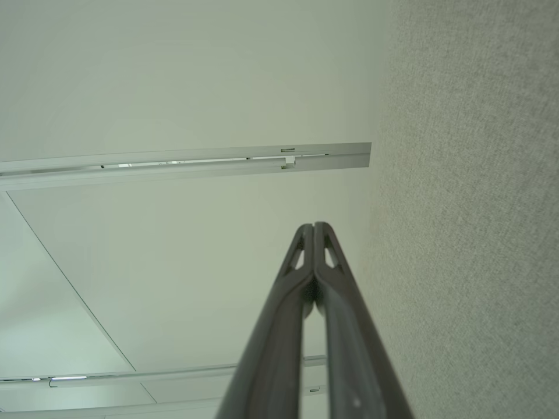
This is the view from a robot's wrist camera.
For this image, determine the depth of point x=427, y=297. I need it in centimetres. Point x=427, y=297 sits about 24cm away.
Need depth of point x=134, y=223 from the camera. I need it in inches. The camera is 33in from point x=134, y=223.
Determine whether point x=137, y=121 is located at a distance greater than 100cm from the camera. No.
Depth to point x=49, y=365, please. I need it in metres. The depth is 1.25m.
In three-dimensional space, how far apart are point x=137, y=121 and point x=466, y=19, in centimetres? Around 68cm.
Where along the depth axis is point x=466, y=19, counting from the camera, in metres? Point x=466, y=19 sits about 0.17m away.
